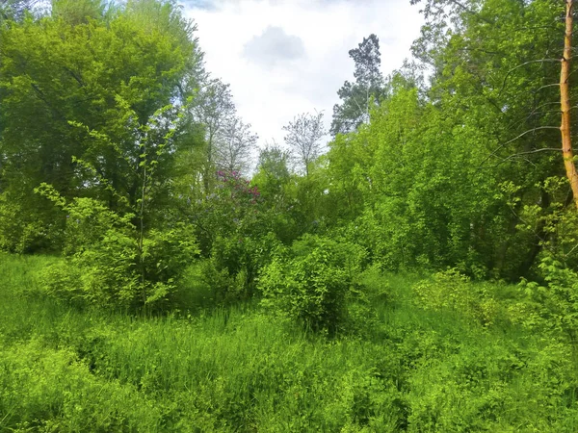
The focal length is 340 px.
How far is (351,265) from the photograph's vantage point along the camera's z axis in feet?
20.4

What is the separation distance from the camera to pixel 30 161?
40.1 feet

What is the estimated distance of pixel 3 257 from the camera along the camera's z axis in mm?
8867

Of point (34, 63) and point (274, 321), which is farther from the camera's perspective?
point (34, 63)

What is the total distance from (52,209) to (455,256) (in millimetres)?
12901

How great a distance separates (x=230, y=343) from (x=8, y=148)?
1278 centimetres

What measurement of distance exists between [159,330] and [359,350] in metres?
2.58

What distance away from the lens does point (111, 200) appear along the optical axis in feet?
38.6

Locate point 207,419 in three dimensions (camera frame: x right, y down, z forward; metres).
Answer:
(-0.67, 1.66, 2.79)

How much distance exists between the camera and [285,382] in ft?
11.1

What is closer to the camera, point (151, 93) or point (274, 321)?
point (274, 321)

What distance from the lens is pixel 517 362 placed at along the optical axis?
372 centimetres

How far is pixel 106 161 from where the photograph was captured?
11.5 m

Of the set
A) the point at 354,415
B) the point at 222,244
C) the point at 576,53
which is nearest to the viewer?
the point at 354,415

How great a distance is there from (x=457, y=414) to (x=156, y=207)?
818cm

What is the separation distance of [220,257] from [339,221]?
5769 mm

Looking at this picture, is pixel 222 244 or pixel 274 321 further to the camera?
pixel 222 244

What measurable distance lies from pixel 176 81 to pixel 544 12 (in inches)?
485

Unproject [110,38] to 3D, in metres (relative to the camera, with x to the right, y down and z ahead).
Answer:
(-6.24, -6.21, 11.87)

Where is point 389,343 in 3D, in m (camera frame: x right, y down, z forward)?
(1.32, 1.68, 4.46)

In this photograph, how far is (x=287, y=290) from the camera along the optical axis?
17.2 feet

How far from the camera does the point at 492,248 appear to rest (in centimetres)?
1092

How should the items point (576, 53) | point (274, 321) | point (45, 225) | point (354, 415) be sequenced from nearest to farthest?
1. point (354, 415)
2. point (274, 321)
3. point (576, 53)
4. point (45, 225)
